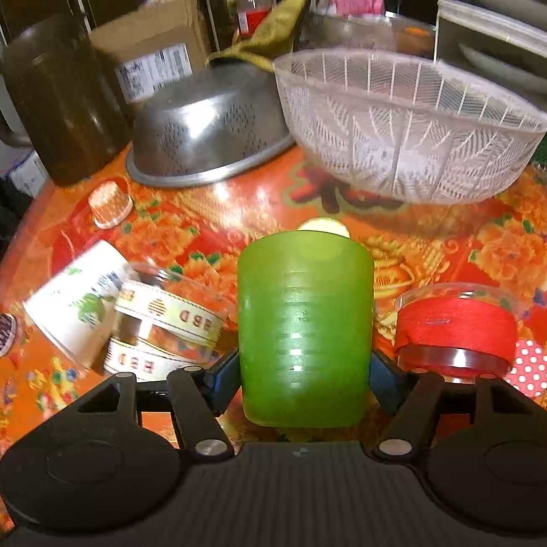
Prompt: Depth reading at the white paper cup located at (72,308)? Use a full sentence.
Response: Judging by eye, the white paper cup located at (72,308) is 16.0cm from the camera.

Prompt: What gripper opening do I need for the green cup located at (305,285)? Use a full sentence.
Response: The true width of the green cup located at (305,285) is 5.4cm.

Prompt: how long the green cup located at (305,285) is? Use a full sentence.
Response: In the real world, the longest dimension of the green cup located at (305,285) is about 7.6cm.

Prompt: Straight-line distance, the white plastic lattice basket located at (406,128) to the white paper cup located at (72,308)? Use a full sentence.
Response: Between the white plastic lattice basket located at (406,128) and the white paper cup located at (72,308), the distance is 23.2cm.

